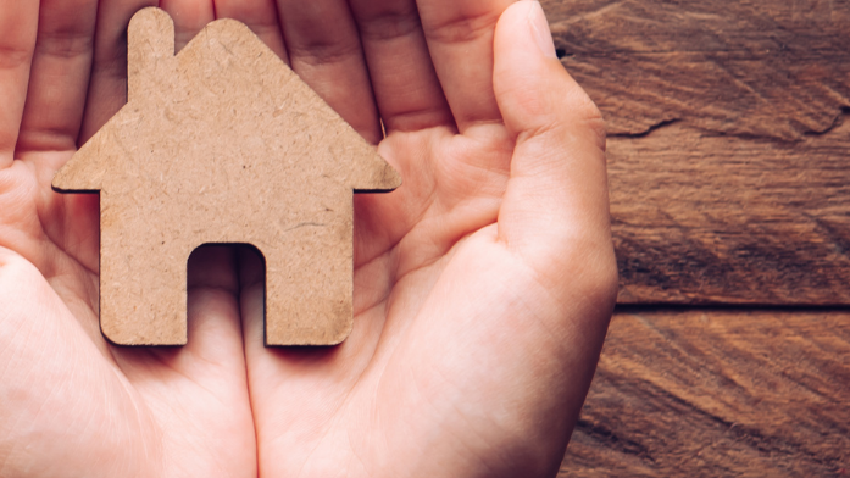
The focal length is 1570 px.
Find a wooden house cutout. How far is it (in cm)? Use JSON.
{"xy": [223, 184], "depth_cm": 33.6}
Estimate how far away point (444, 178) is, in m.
0.339
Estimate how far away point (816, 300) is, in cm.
36.3
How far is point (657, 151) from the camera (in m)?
0.363
